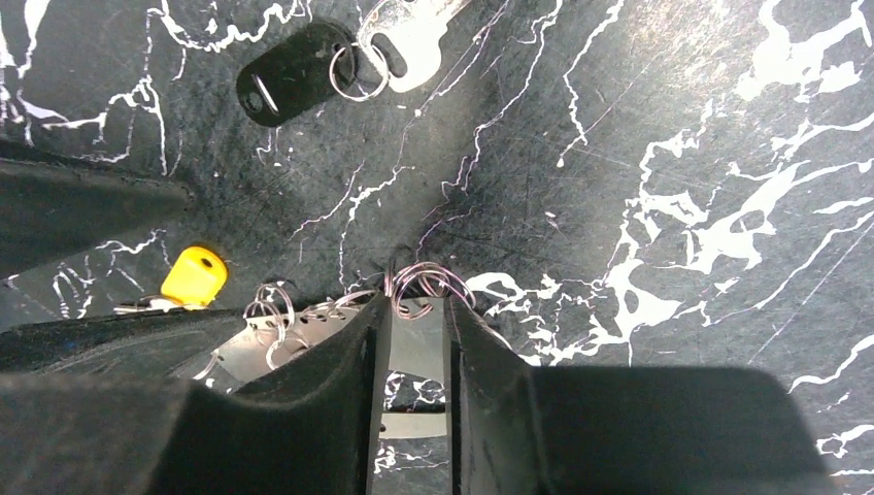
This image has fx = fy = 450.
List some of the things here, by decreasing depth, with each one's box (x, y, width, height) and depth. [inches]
silver metal plate: [379, 412, 68, 26], 8.6 in
silver metal plate: [389, 298, 55, 85], 7.5 in
black key tag: [236, 20, 120, 107], 5.7 in

